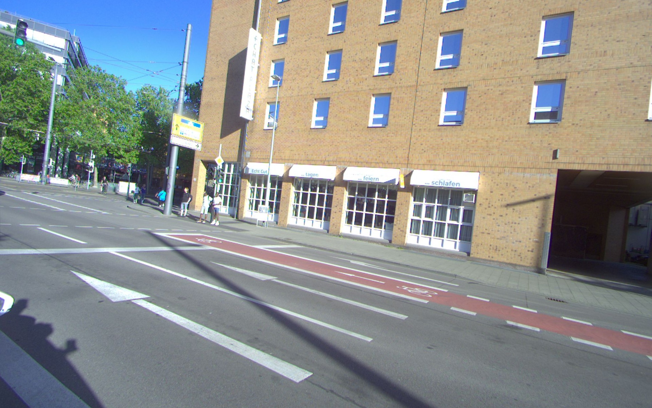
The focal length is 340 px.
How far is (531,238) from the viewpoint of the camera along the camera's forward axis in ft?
47.2

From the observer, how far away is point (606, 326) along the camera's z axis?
7.01 metres

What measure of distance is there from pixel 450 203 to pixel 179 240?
1218cm

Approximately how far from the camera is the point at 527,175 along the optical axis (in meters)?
14.6

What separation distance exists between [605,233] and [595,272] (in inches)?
497

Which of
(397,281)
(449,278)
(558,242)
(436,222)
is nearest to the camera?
(397,281)

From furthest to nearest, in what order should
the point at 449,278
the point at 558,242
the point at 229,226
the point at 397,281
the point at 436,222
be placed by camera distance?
the point at 558,242 → the point at 229,226 → the point at 436,222 → the point at 449,278 → the point at 397,281

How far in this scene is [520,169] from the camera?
1471 cm

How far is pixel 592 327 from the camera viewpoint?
270 inches

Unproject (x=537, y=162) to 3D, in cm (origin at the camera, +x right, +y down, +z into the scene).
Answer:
(904, -210, 1441)

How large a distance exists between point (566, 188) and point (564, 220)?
984 cm

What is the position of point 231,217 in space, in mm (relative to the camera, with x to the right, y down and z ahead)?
(-6800, 274, 23821)

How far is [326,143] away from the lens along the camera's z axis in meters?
20.0

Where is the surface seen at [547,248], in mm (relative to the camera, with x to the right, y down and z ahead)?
(9224, 1418, 14056)

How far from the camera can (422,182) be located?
16537 mm

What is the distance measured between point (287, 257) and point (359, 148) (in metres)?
9.88

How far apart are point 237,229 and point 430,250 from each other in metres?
10.0

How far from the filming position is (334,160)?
772 inches

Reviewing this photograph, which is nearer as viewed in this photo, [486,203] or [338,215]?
[486,203]

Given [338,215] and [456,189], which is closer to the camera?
[456,189]

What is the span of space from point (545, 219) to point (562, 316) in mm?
7922

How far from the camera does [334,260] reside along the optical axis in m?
11.5

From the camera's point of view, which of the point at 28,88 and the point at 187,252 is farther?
the point at 28,88
